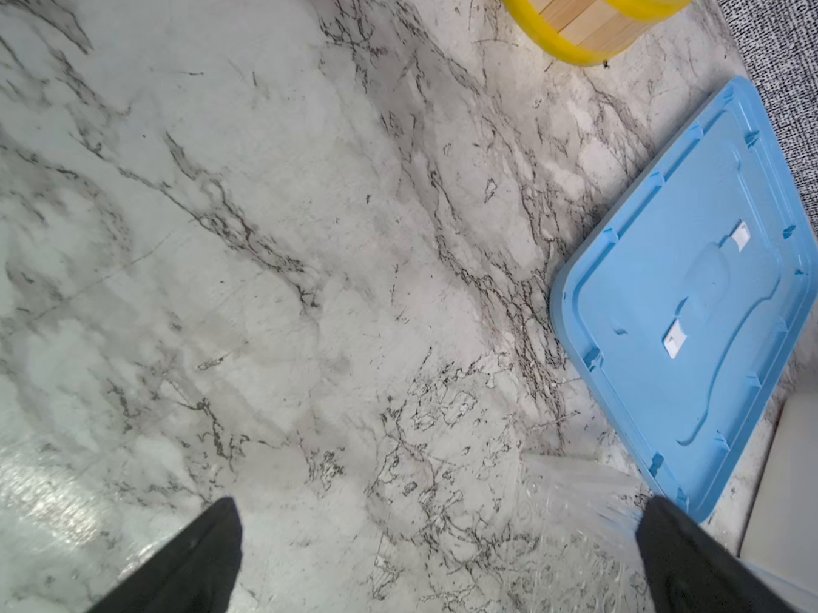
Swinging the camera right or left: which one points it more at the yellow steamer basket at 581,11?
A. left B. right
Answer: B. right
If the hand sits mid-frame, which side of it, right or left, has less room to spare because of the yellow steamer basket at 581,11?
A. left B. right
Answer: B. right
